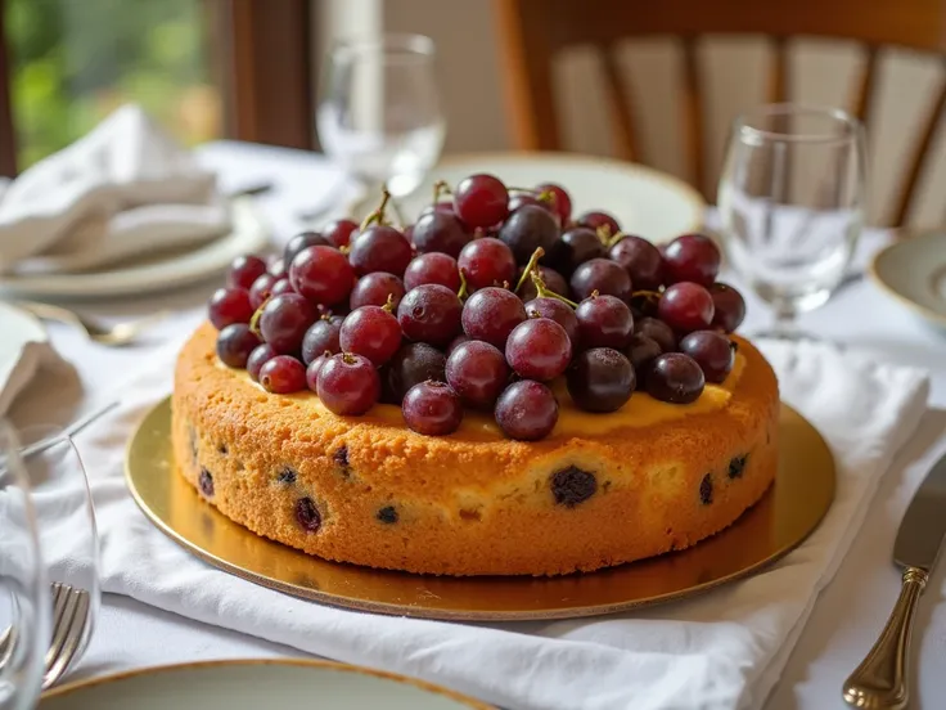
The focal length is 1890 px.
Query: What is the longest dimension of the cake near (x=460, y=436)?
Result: 23.6 centimetres
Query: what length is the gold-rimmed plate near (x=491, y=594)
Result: 26.2 centimetres
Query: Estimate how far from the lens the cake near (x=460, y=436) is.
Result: 72.8 centimetres
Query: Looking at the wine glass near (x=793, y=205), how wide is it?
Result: 7.4 centimetres
